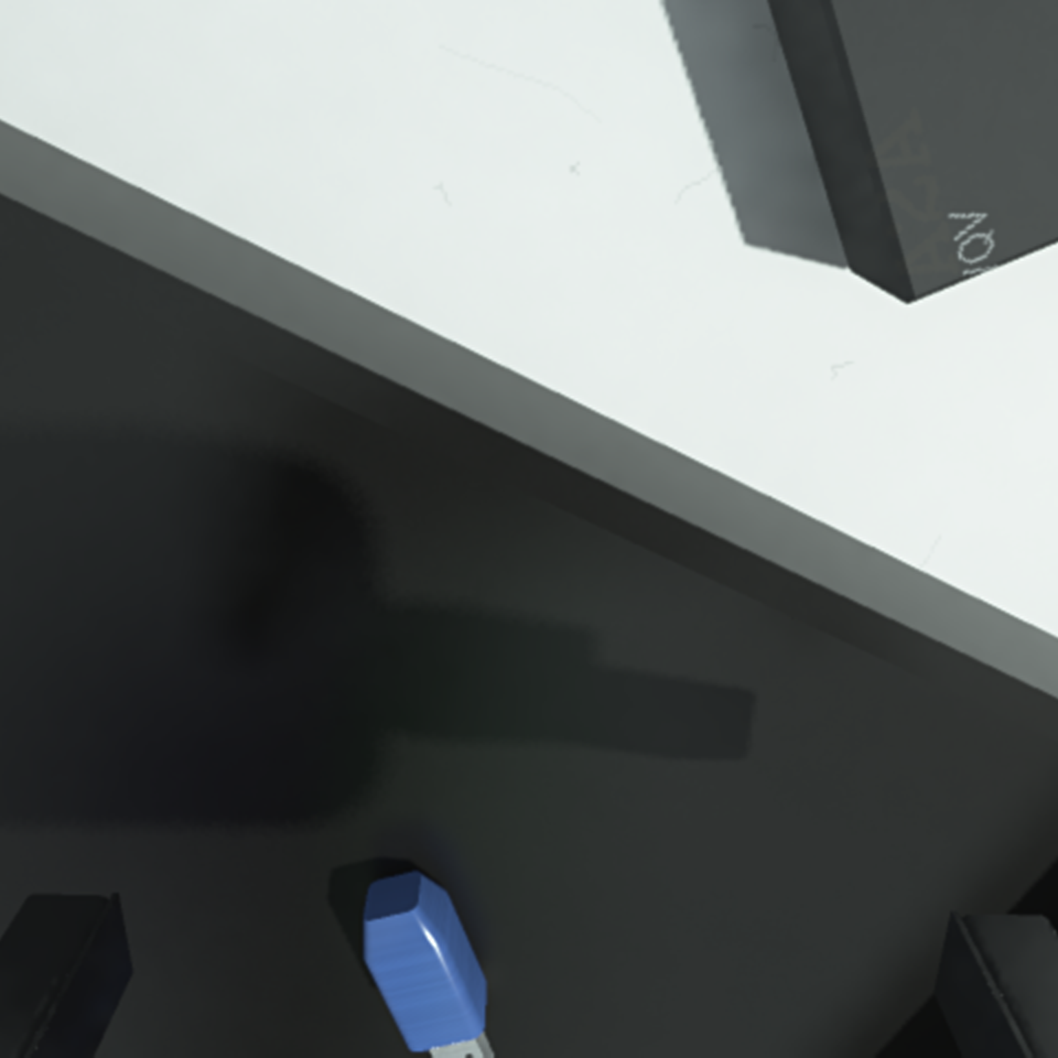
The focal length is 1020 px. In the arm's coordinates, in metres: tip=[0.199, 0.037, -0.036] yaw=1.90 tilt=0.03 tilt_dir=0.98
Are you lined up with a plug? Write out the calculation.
Plug: at (426, 966)
Spot straight below the gripper: (526, 744)
Offset right in the picture: about -0.015 m
Offset up in the picture: about -0.033 m
Picture right, in the arm's axes = (cos(yaw), sin(yaw)) = (cos(1.90), sin(1.90)) = (-0.323, 0.946)
Picture up, in the arm's axes = (-sin(yaw), cos(yaw)) = (-0.946, -0.323)
Move = offset right * picture right + offset up * picture up = -0.015 * (-0.323, 0.946) + (-0.033) * (-0.946, -0.323) = (0.036, -0.004) m
Goal = tip + move = (0.199, 0.037) + (0.036, -0.004) = (0.235, 0.033) m
Length of the move = sqrt(0.036^2 + (-0.004)^2) = 0.036 m
Lined up (within 0.02 m)? 0.036 >= 0.02, so no
